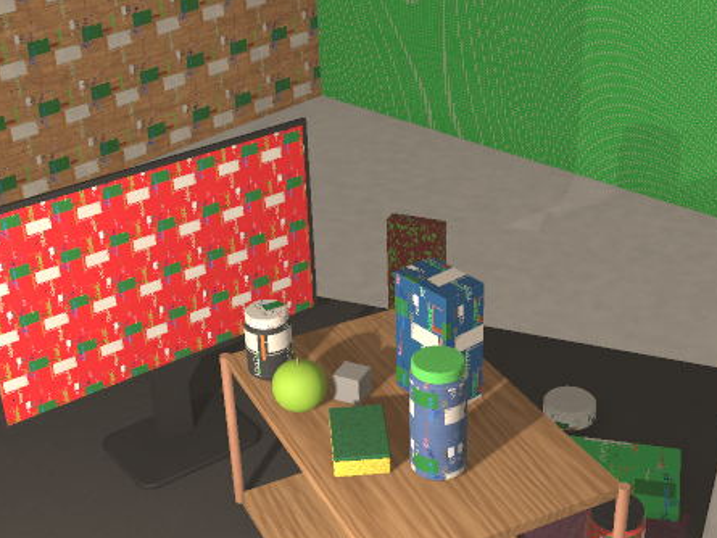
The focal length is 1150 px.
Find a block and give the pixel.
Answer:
(352,382)

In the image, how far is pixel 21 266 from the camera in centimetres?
157.7

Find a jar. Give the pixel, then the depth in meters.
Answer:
(439,413), 1.303 meters

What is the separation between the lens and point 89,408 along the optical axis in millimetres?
1967

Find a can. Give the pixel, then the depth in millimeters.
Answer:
(571, 408), 1861 millimeters

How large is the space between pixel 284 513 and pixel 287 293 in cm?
37.7

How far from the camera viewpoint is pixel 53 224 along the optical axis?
5.195 ft

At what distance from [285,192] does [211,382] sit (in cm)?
41.4

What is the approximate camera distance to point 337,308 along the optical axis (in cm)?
223.8

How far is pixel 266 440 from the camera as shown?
1870 millimetres

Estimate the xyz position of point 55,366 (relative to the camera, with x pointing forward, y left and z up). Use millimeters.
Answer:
(1670, 444, -143)

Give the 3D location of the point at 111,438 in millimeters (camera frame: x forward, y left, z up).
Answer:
(1871, 405, -279)

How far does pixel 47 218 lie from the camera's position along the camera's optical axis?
157.4cm

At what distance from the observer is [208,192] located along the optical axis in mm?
1720

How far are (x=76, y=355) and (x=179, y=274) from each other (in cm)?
19.5

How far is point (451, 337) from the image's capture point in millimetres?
1420

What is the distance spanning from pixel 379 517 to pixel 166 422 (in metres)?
0.64
